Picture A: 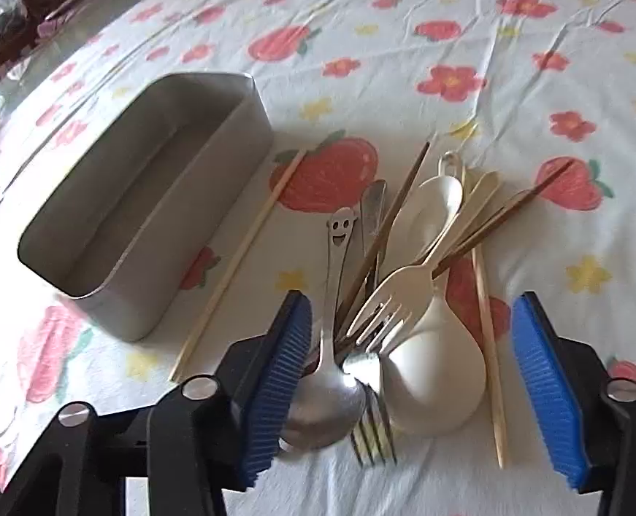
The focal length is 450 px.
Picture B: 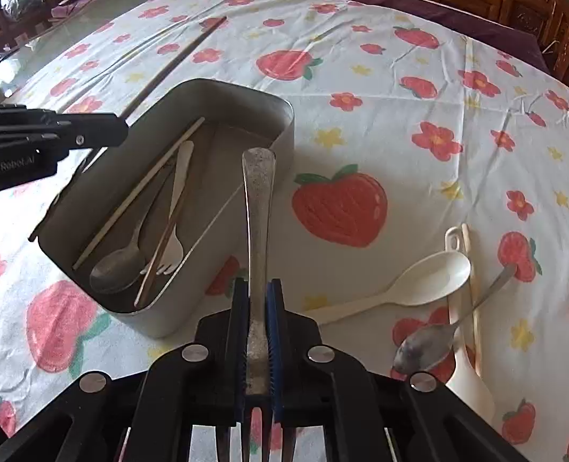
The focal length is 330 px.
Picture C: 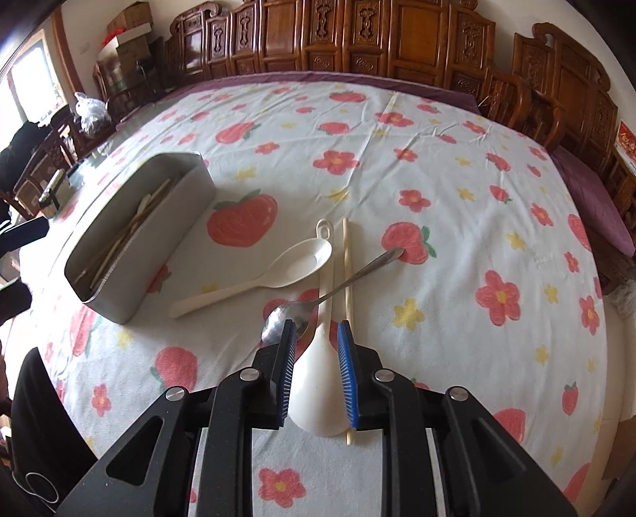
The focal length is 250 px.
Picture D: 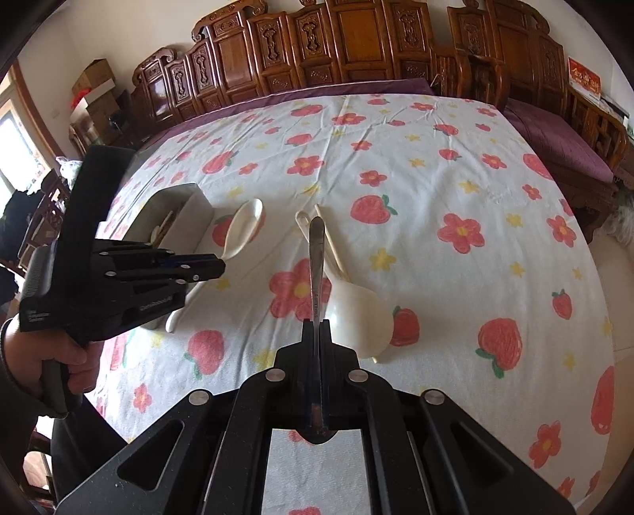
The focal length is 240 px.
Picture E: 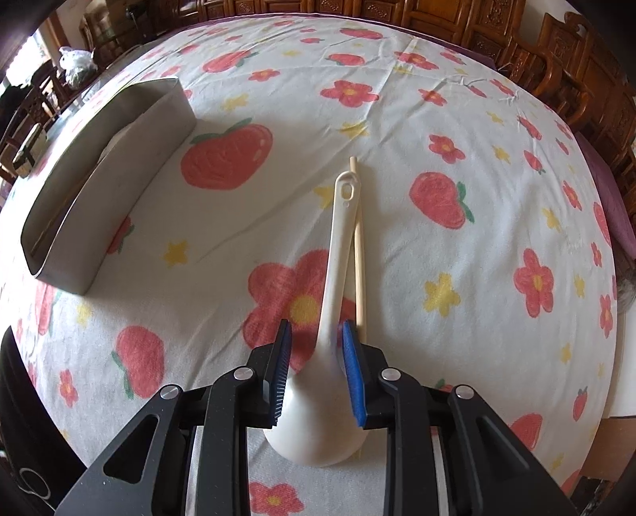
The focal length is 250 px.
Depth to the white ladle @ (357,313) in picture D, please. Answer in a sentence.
I'd say 18.8 centimetres.
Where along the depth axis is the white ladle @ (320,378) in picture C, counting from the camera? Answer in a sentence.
It's about 14.3 centimetres away.
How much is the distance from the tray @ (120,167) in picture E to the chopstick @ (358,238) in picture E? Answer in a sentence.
My estimate is 18.3 centimetres.
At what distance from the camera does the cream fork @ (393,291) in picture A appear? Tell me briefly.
About 20.9 centimetres.
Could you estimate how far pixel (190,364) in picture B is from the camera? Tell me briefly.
Roughly 7.5 centimetres from the viewpoint.
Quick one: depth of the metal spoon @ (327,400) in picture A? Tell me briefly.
Somewhere near 18.1 centimetres.
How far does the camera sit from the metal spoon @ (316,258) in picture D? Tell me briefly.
About 13.9 centimetres from the camera.
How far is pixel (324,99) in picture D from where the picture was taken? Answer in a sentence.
It's roughly 52.8 centimetres from the lens.
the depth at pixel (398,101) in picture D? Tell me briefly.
Estimated at 45.3 centimetres.
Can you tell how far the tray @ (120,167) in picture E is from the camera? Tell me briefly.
Estimated at 12.8 centimetres.
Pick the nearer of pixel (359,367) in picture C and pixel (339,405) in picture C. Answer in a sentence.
Pixel (359,367) in picture C is the nearer one.
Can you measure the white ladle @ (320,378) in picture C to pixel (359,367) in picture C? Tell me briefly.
Straight line: 6.6 centimetres.
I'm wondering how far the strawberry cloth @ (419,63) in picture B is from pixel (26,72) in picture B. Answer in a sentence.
I get 71.1 centimetres.
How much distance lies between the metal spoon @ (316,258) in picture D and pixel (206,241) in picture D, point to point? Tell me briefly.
About 22.7 centimetres.
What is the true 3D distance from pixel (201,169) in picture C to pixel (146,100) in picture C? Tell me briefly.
Looks like 178.9 centimetres.
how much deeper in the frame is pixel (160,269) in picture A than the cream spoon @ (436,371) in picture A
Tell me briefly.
Something like 7.4 centimetres.
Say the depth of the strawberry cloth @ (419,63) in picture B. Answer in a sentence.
I'd estimate 39.2 centimetres.
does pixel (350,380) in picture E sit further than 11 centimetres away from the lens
No.
